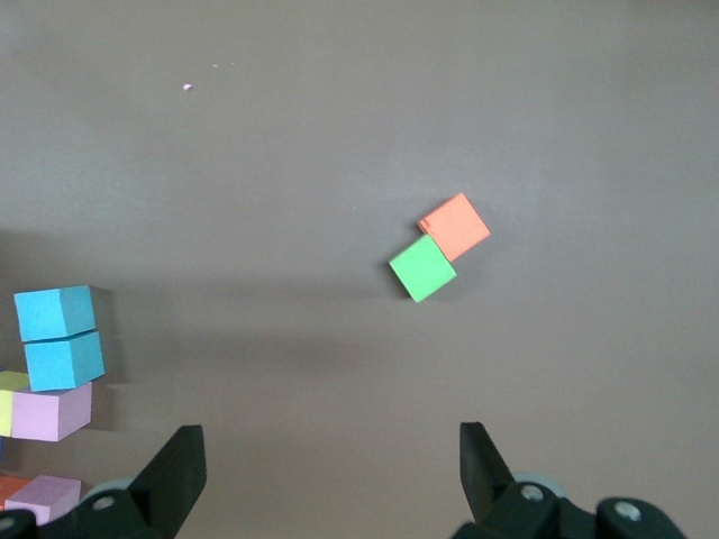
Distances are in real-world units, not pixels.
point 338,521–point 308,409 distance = 16.8 centimeters
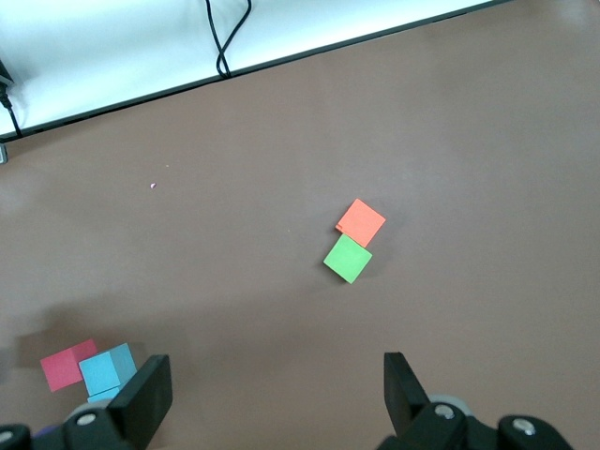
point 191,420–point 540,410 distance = 61.9 centimeters
